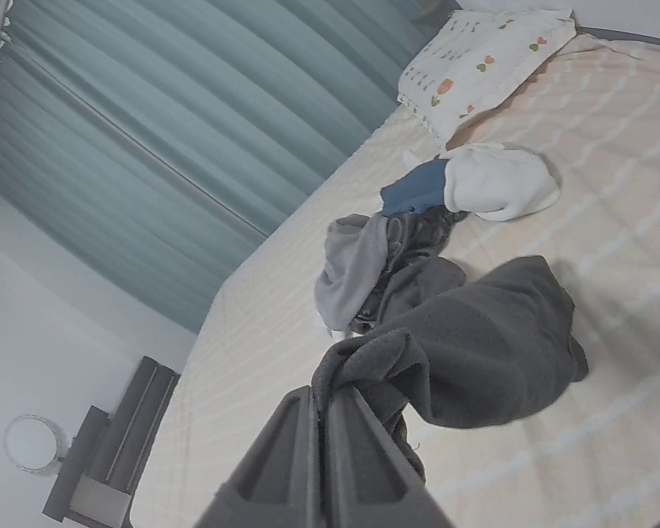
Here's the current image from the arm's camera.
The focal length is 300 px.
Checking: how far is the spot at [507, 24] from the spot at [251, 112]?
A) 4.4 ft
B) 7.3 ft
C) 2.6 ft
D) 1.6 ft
A)
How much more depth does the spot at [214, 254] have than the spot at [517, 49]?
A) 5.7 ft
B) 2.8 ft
A)
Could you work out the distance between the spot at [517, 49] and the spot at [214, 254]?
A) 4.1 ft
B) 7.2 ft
B)
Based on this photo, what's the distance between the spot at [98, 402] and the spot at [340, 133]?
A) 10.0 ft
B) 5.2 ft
A)
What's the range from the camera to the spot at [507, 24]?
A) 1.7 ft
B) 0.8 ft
A)
